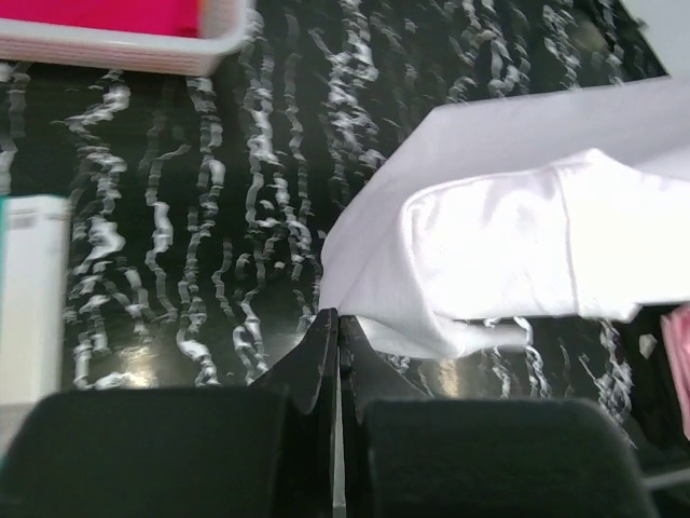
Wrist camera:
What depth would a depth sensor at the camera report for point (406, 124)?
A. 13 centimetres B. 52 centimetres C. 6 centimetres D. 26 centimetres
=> B. 52 centimetres
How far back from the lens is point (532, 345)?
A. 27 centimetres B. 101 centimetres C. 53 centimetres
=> C. 53 centimetres
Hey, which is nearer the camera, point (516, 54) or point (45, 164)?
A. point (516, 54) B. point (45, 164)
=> B. point (45, 164)
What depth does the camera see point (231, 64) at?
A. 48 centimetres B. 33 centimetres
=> A. 48 centimetres
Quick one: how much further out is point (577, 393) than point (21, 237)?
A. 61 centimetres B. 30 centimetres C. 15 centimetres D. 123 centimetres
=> C. 15 centimetres
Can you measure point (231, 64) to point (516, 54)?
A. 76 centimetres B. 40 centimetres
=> B. 40 centimetres
